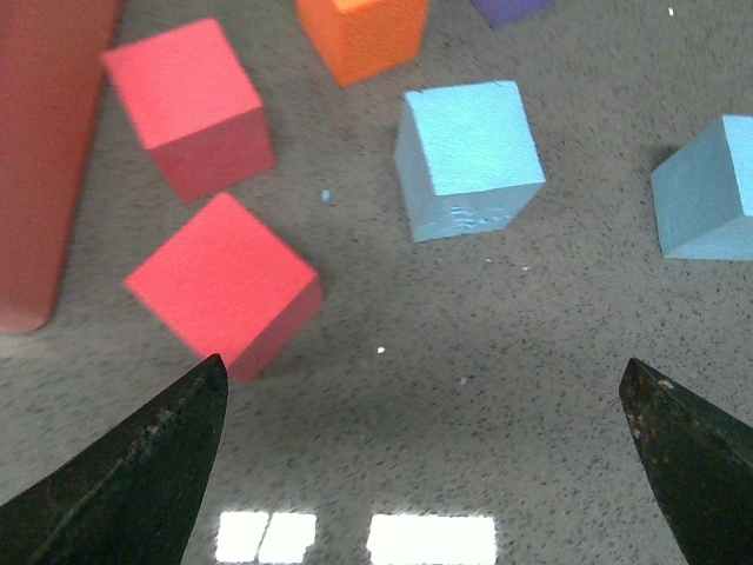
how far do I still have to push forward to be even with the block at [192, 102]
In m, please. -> 0.166 m.
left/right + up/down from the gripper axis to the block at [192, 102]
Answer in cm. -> 10.0 cm left, 3.1 cm up.
